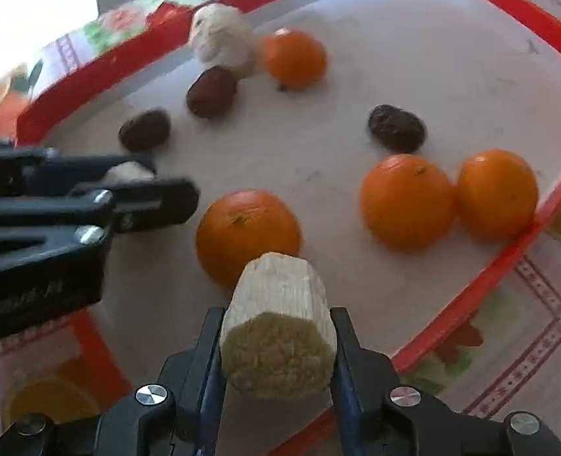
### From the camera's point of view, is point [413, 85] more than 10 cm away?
yes

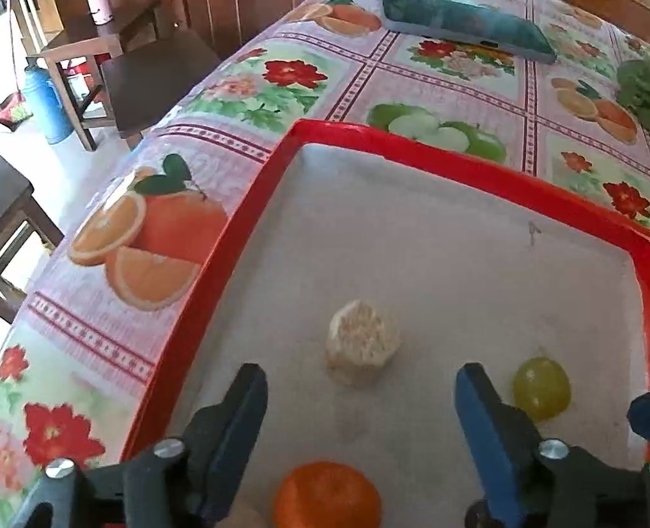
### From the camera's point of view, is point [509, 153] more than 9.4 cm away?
yes

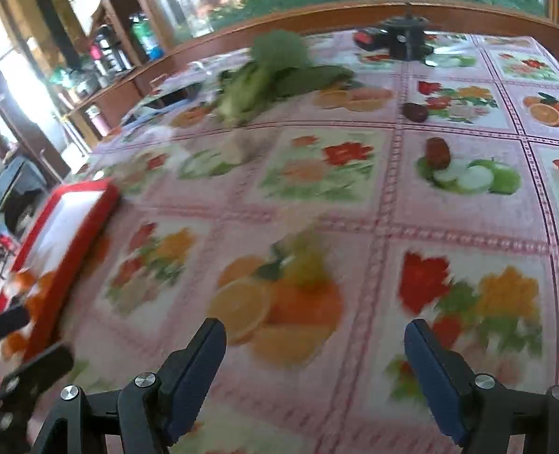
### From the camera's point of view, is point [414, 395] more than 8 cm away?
yes

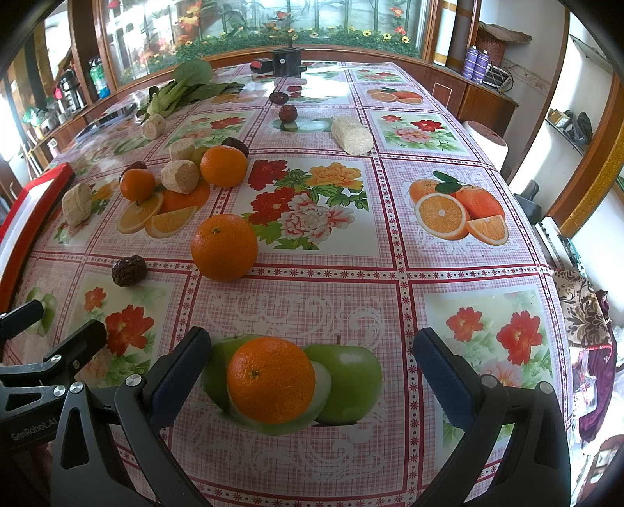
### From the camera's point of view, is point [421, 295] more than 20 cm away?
no

